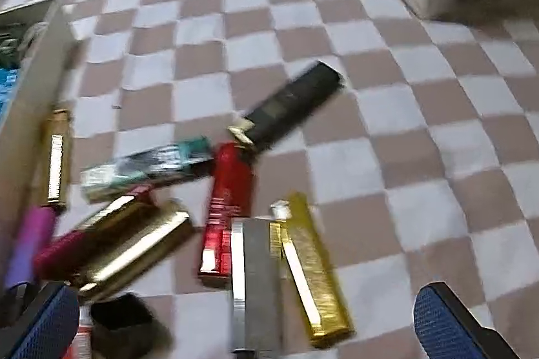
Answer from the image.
Query: Versus the red lighter located at x=232, y=171, is the gold lighter located at x=325, y=311 further right or further left in the image?
Options: right | left
Result: right
Query: For grasp planning: is the width of the gold lighter located at x=325, y=311 less than 1.6 inches?
Options: No | Yes
Result: Yes
Query: To get the gold lighter located at x=325, y=311 onto the red lighter located at x=232, y=171, is the required image direction down or up?
Options: up | down
Result: up
